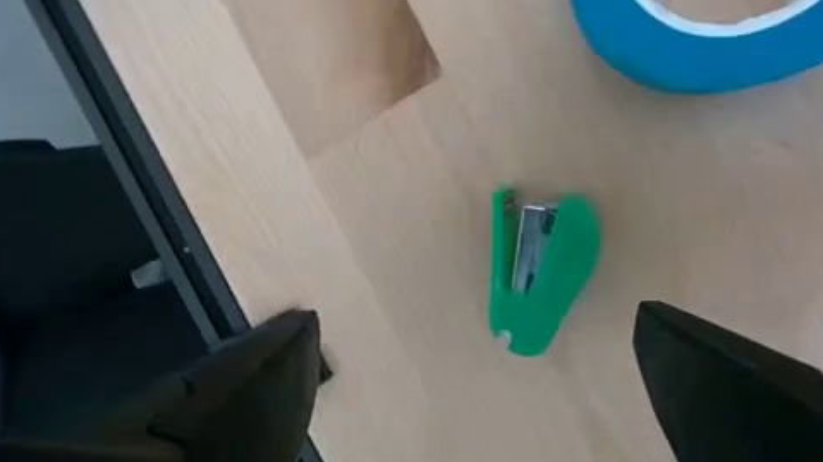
Question: Sweeping across the image from its right edge, which of the tiny stapler at 540,268 or the blue tape roll at 731,4 would the gripper draw level with first? Format: JSON
Answer: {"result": "the blue tape roll"}

Question: To hide the tiny stapler at 540,268, which half of the photo should you cover, the right or left? Format: JSON
Answer: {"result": "right"}

